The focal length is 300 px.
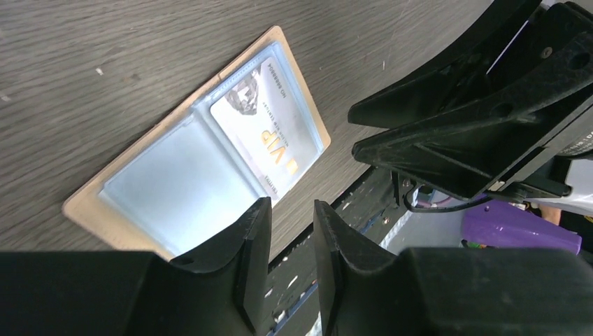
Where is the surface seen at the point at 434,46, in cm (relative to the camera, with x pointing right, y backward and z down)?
(17.5, -38.0, -15.5)

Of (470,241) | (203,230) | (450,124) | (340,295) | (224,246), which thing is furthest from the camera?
(470,241)

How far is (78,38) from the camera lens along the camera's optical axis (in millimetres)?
126

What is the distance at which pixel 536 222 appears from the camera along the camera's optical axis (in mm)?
624

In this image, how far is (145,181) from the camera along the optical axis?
153mm

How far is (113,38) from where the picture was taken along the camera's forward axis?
0.134 m

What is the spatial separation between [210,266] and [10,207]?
112mm

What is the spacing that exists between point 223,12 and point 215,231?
12.9 centimetres

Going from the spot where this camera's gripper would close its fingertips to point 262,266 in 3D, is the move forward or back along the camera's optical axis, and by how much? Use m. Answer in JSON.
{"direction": "back", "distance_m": 0.033}

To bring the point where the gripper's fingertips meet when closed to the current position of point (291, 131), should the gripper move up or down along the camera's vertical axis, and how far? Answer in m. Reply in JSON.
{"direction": "up", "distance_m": 0.045}

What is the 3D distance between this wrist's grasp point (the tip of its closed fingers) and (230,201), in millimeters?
59

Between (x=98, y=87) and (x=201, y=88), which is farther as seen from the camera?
(x=201, y=88)

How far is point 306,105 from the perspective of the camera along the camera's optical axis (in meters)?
0.222

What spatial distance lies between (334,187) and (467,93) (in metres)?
0.138

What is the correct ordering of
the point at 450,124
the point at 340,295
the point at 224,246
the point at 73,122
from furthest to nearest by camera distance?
the point at 450,124, the point at 73,122, the point at 224,246, the point at 340,295

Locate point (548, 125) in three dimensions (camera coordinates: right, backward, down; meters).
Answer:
(0.124, -0.147, -0.021)

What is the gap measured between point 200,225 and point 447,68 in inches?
7.01

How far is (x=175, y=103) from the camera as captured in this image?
16.1 cm

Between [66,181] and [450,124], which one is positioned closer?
[66,181]

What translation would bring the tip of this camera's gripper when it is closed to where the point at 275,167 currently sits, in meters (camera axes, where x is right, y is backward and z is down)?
(-0.011, -0.064, -0.019)

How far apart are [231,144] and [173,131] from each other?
0.036 meters

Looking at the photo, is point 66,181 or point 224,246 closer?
point 224,246

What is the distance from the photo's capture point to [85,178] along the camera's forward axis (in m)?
0.139

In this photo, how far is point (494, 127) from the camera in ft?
0.543

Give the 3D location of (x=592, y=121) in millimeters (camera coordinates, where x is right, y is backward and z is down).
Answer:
(145, -146, -23)

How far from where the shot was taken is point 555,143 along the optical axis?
155 mm

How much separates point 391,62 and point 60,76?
0.280 meters
